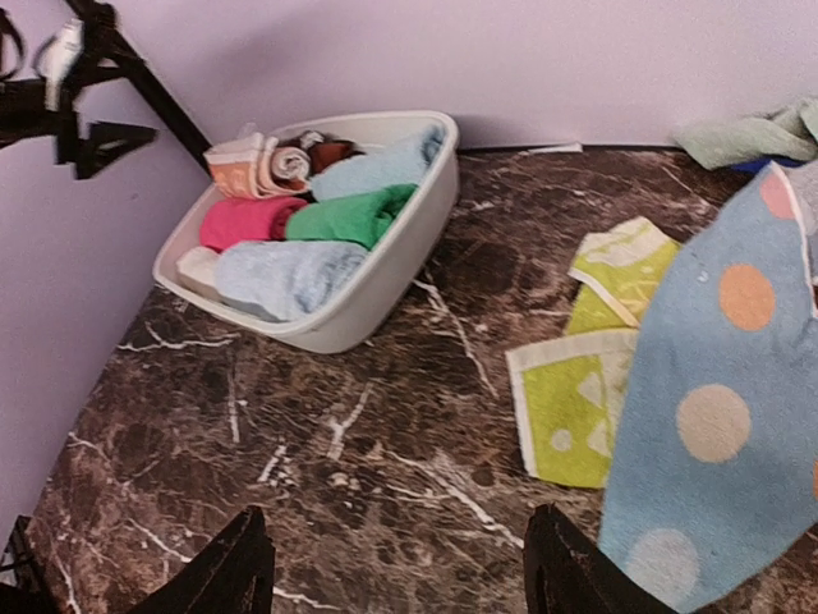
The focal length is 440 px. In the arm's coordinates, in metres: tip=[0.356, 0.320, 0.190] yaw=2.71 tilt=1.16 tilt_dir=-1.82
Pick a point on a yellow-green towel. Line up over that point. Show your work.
Yellow-green towel: pixel (569, 380)
Spot straight below the gripper: (517, 568)
Gap right in the picture ≈ 0.050 m
Gap up in the picture ≈ 0.104 m
Picture right, in the arm's axes = (cos(yaw), sin(yaw)) = (cos(2.71), sin(2.71)) = (-0.908, 0.418)
Picture up, in the arm's axes = (-sin(yaw), cos(yaw)) = (-0.418, -0.908)
Move = gap right · picture right + gap up · picture up = 0.050 · (-0.908, 0.418) + 0.104 · (-0.418, -0.908) = (-0.089, -0.074) m
New position = tip + move = (0.356, 0.320) + (-0.089, -0.074) = (0.267, 0.246) m
Length of the move = √((-0.089)² + (-0.074)²) = 0.116 m
Lined up before the move (within 0.02 m)? 0.116 ≥ 0.02, so no
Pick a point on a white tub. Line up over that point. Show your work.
White tub: pixel (364, 301)
Spot straight below the gripper: (517, 568)
Gap right in the picture ≈ -0.083 m
Gap up in the picture ≈ 0.194 m
Picture right, in the arm's axes = (cos(yaw), sin(yaw)) = (cos(2.71), sin(2.71)) = (-0.908, 0.418)
Picture up, in the arm's axes = (-sin(yaw), cos(yaw)) = (-0.418, -0.908)
Move = gap right · picture right + gap up · picture up = -0.083 · (-0.908, 0.418) + 0.194 · (-0.418, -0.908) = (-0.006, -0.211) m
New position = tip + move = (0.356, 0.320) + (-0.006, -0.211) = (0.350, 0.109) m
Length of the move = √((-0.006)² + (-0.211)²) = 0.211 m
Lined up before the move (within 0.02 m)? 0.211 ≥ 0.02, so no
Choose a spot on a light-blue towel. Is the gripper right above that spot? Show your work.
Light-blue towel: pixel (401, 163)
Spot straight below the gripper: (517, 568)
Gap right in the picture ≈ -0.037 m
Gap up in the picture ≈ 0.313 m
Picture right, in the arm's axes = (cos(yaw), sin(yaw)) = (cos(2.71), sin(2.71)) = (-0.908, 0.418)
Picture up, in the arm's axes = (-sin(yaw), cos(yaw)) = (-0.418, -0.908)
Move = gap right · picture right + gap up · picture up = -0.037 · (-0.908, 0.418) + 0.313 · (-0.418, -0.908) = (-0.097, -0.300) m
New position = tip + move = (0.356, 0.320) + (-0.097, -0.300) = (0.259, 0.020) m
Length of the move = √((-0.097)² + (-0.300)²) = 0.315 m
Lined up (within 0.02 m)? 0.315 ≥ 0.02, so no
